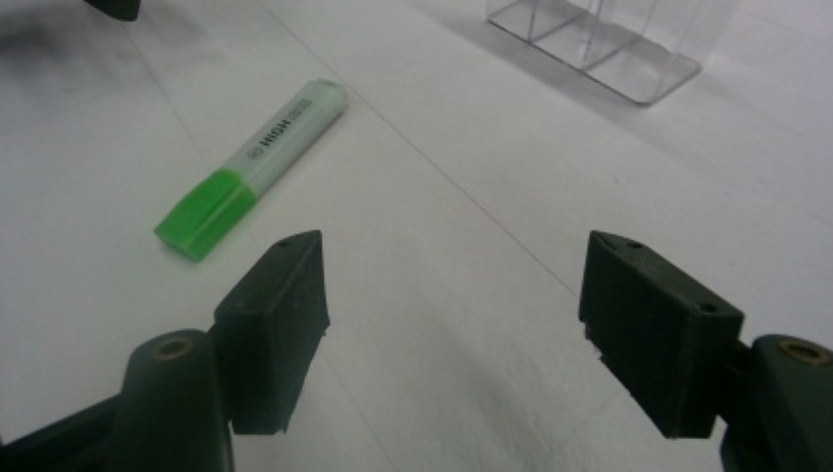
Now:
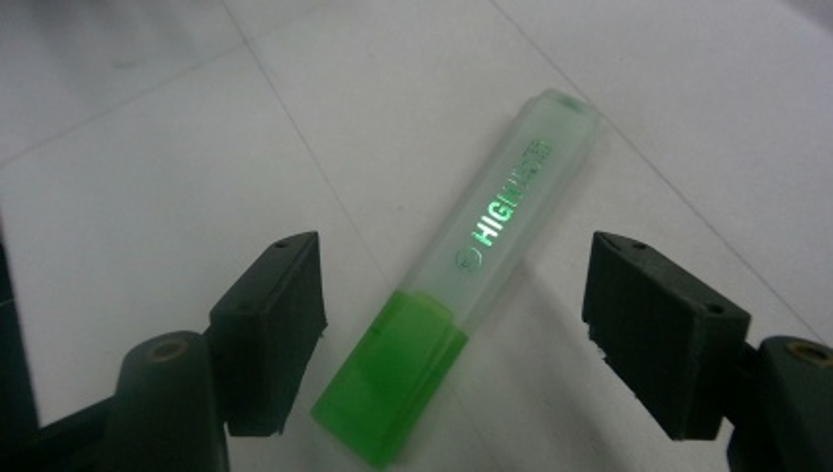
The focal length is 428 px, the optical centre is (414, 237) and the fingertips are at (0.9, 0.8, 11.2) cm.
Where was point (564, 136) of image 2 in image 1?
[320, 96]
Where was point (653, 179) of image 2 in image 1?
[380, 122]
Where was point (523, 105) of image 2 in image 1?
[302, 87]
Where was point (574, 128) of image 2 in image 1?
[327, 93]
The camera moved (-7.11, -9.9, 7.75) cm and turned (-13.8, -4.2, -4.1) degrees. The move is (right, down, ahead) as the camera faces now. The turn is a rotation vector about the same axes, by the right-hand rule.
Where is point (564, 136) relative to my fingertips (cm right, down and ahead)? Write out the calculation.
Match in image 1: (320, 96)
Lens distortion: small
Corrected for the turn = (320, 96) rotated by (13.8, 4.2, 4.1) degrees = (359, -34)
Shift in x = 359 − 564 = -205 px
Pixels from centre = 359 − 414 = -55 px
Depth = (focal length × move right − pixels from centre × move ahead) ÷ shift = (428 × (-7.11) − (-55) × 7.75) ÷ (-205) = (-3043.08 − (-426.25)) ÷ (-205) = -2616.83 ÷ (-205) = 12.8 cm
Right of the camera = (x − centre x) × depth ÷ focal length = (564 − 414) × 12.8 ÷ 428 = 4.5 cm
Down from the camera = (y − centre y) × depth ÷ focal length = (136 − 237) × 12.8 ÷ 428 = -3.0 cm
From the fingertips = (right, down, depth) − fingertips = (4.5, -3.0, 12.8) − (0.9, 0.8, 11.2) = (3.6, -3.8, 1.6) cm
Between the fingers? no
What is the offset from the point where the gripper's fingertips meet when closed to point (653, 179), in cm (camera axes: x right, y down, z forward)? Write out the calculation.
Match in image 1: (380, 122)
Lens distortion: small
Corrected for the turn = (380, 122) rotated by (13.8, 4.2, 4.1) degrees = (423, 1)
Shift in x = 423 − 653 = -230 px
Pixels from centre = 423 − 414 = 9 px
Depth = (focal length × move right − pixels from centre × move ahead) ÷ shift = (428 × (-7.11) − 9 × 7.75) ÷ (-230) = (-3043.08 − 69.75) ÷ (-230) = -3112.83 ÷ (-230) = 13.5 cm
Right of the camera = (x − centre x) × depth ÷ focal length = (653 − 414) × 13.5 ÷ 428 = 7.5 cm
Down from the camera = (y − centre y) × depth ÷ focal length = (179 − 237) × 13.5 ÷ 428 = -1.8 cm
From the fingertips = (right, down, depth) − fingertips = (7.5, -1.8, 13.5) − (0.9, 0.8, 11.2) = (6.6, -2.6, 2.3) cm
Between the fingers? no
